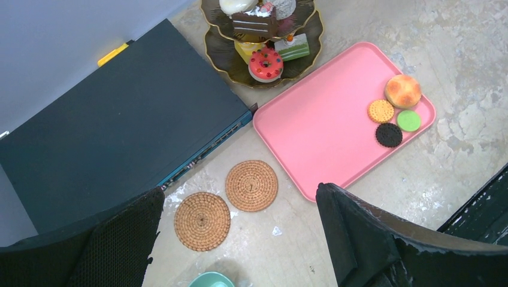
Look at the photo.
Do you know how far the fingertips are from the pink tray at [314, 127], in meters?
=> approximately 0.384 meters
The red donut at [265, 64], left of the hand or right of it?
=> right
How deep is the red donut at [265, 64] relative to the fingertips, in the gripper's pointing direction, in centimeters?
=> approximately 37.1 centimeters
